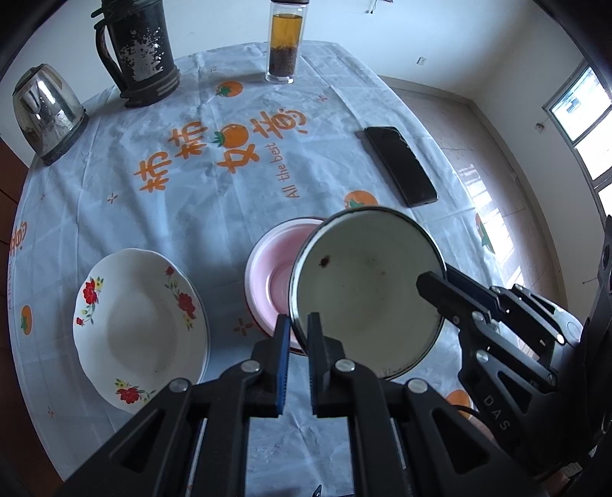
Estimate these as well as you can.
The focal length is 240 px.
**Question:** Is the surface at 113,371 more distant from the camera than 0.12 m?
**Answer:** yes

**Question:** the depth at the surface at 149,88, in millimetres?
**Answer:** 283 mm

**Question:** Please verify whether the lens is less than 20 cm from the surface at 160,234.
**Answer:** no

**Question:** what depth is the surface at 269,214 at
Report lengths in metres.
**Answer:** 0.279 m

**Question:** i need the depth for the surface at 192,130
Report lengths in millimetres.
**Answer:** 304 mm

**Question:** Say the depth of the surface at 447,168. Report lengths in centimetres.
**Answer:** 35.5 cm

